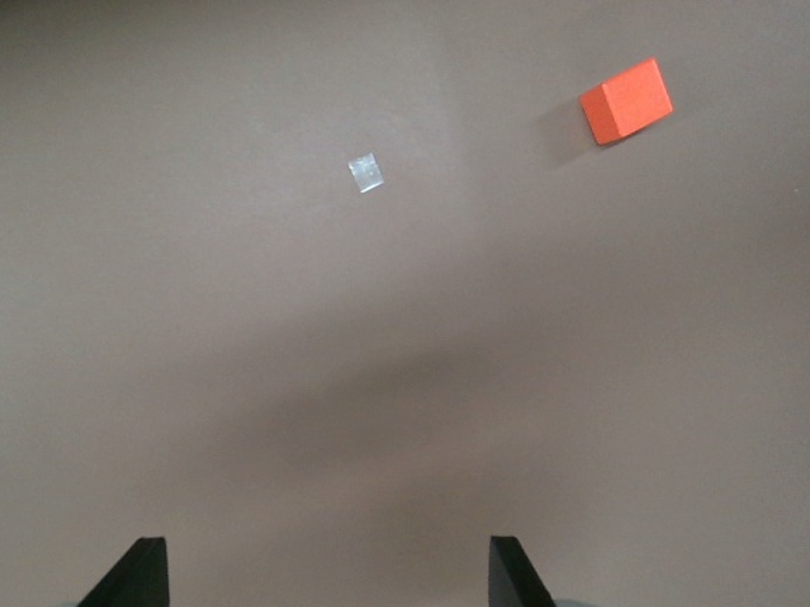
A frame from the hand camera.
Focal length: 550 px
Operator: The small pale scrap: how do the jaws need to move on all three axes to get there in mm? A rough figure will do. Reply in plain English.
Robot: 10 millimeters to the right, 196 millimeters up and 367 millimeters forward in the gripper frame.
